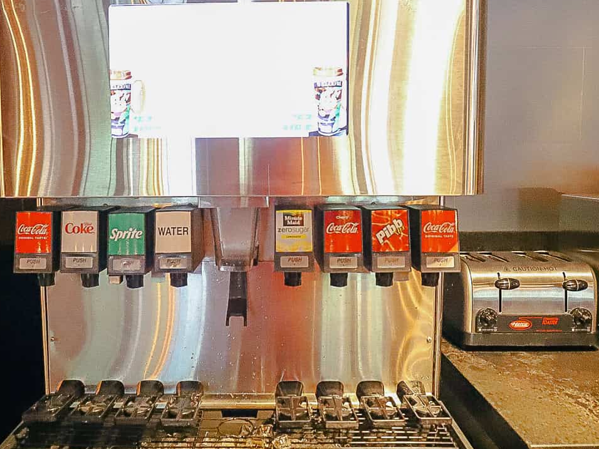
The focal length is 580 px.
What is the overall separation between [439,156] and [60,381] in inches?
31.1

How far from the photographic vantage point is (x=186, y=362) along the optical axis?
107 centimetres

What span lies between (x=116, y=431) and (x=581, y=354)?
3.24ft

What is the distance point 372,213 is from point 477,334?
52 centimetres

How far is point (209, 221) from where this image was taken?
1031 mm

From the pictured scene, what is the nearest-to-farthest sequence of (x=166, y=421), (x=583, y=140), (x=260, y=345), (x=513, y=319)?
(x=166, y=421), (x=260, y=345), (x=513, y=319), (x=583, y=140)

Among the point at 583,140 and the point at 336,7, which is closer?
the point at 336,7

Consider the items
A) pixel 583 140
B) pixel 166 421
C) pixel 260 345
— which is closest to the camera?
pixel 166 421

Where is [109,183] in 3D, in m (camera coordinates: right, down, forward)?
(-0.31, -0.07, 0.93)

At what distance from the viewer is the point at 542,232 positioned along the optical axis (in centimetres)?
167

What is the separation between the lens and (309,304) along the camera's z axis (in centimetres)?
107

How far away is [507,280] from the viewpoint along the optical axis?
1.29m

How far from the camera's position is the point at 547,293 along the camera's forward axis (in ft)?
4.25

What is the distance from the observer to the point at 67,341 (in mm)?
1047

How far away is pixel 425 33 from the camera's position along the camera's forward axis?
93 cm

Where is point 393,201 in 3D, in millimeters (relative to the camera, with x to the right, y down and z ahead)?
(166, -42, 1058)

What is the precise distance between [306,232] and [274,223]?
3.9 inches

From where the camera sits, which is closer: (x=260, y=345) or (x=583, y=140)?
(x=260, y=345)

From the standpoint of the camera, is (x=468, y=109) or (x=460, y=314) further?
(x=460, y=314)

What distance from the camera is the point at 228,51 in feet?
3.05

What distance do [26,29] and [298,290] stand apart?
64cm

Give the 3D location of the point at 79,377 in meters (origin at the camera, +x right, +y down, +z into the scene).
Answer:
(-0.41, 0.29, 1.06)

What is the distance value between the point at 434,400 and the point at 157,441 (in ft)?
1.49
